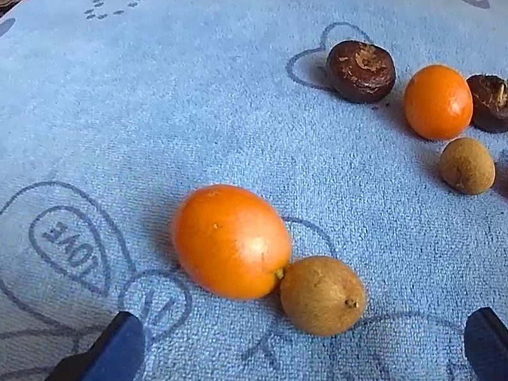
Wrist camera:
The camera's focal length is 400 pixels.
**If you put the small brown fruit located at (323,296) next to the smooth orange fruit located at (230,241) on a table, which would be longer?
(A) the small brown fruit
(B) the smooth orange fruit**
(B) the smooth orange fruit

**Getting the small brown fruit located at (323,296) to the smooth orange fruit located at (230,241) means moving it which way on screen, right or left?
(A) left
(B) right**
(A) left

